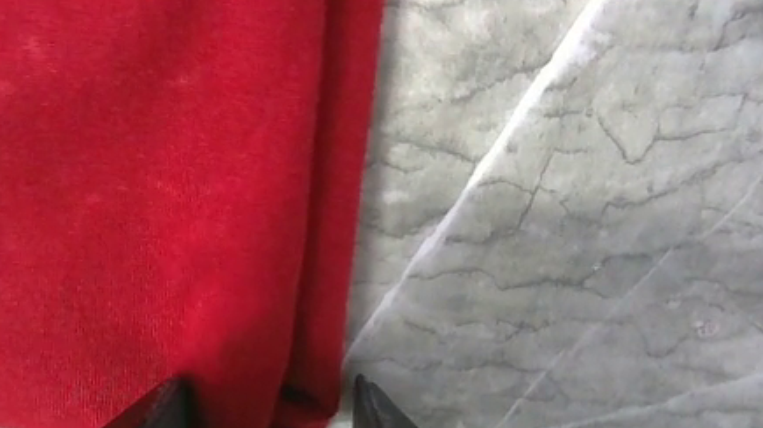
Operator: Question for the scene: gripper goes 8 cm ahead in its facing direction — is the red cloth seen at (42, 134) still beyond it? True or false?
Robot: False.
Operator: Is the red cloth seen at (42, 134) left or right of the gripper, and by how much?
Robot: About 4.4 cm to the left, I think.
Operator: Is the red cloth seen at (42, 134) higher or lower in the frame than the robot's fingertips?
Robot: The red cloth seen at (42, 134) is higher in the frame.
